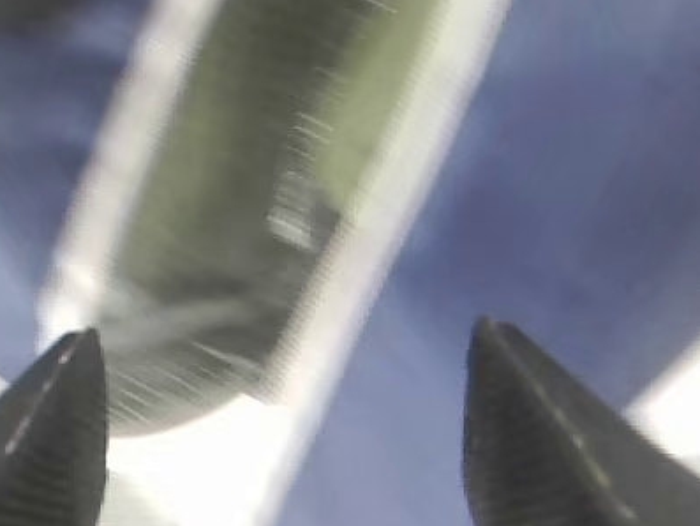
the spot at pixel (475, 364) depth (from camera) - 11.3 centimetres
camera range to the spot at pixel (519, 489) - 10.0 centimetres
the spot at pixel (80, 449) farther than the spot at pixel (2, 486) by - 2.4 centimetres
sensor-to-spot at pixel (22, 463) distance - 8.5 centimetres
measured depth of the spot at pixel (538, 475) - 9.4 centimetres
the spot at pixel (468, 449) depth - 11.9 centimetres
